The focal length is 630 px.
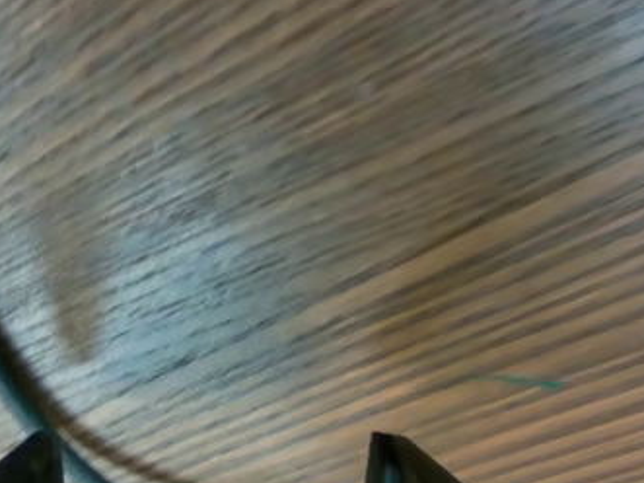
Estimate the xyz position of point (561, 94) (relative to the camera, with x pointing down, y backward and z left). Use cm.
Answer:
(-1.6, -7.3, -2.6)

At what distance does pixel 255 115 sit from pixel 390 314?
3.9 centimetres

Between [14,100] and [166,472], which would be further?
[166,472]

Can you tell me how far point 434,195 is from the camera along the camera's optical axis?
80 millimetres

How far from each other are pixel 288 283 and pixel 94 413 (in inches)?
1.74

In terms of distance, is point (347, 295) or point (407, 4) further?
point (347, 295)

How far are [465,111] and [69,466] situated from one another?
9.2 centimetres

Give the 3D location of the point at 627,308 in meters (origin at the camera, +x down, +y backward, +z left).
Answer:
(0.010, -0.100, -0.044)

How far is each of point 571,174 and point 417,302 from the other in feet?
0.087

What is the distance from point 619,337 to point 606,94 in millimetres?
46

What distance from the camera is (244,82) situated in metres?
0.067

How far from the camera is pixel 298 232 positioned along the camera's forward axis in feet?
0.268

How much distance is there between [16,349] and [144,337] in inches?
0.79

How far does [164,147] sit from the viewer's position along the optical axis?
70 millimetres

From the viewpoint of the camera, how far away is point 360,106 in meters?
0.070

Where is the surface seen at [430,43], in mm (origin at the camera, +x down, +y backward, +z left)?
(-20, -67, -11)

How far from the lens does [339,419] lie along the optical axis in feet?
0.368

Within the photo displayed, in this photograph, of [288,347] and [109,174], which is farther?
[288,347]

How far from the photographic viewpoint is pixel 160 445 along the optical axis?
0.367 ft

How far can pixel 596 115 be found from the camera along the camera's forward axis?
0.076 metres

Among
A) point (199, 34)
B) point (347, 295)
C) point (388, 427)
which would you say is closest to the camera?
point (199, 34)

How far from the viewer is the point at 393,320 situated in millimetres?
96

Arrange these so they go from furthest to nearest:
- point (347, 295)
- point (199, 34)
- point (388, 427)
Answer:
point (388, 427) > point (347, 295) > point (199, 34)
